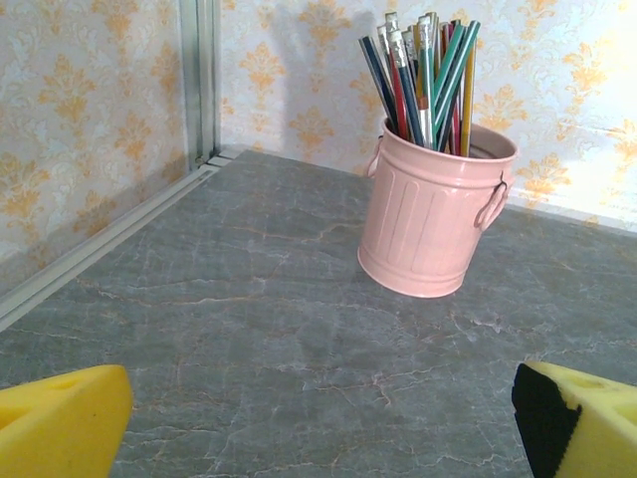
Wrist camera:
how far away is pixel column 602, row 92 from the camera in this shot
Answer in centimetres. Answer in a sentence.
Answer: Along the camera's viewing axis, pixel column 602, row 92 is 39.9 cm out.
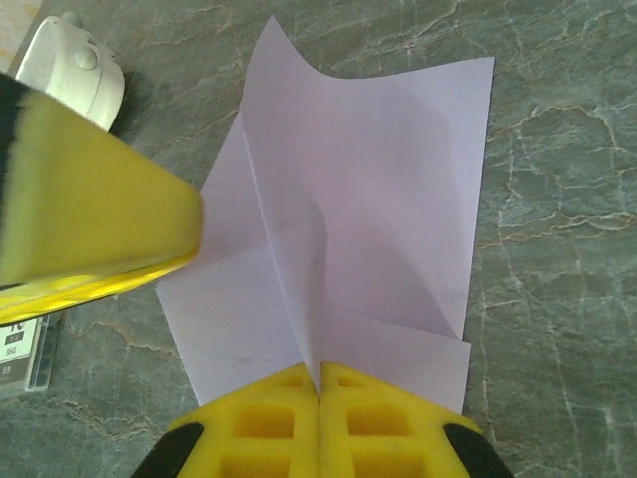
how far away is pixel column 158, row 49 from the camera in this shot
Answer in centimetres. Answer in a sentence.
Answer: Along the camera's viewing axis, pixel column 158, row 49 is 26.8 cm out.
